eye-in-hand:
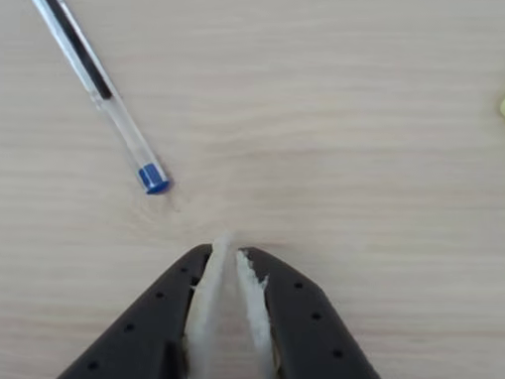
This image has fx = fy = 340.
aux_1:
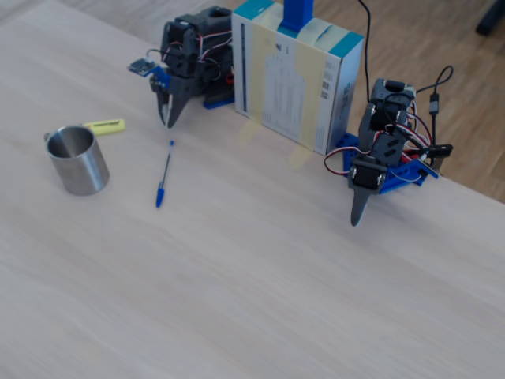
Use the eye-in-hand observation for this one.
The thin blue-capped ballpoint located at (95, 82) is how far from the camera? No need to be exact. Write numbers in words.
five inches
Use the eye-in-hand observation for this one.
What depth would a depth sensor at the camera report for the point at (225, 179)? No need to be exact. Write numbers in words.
five inches
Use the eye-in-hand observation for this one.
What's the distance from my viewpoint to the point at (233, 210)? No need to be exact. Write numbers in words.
five inches
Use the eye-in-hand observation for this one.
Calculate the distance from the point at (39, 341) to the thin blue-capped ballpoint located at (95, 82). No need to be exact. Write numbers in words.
four inches
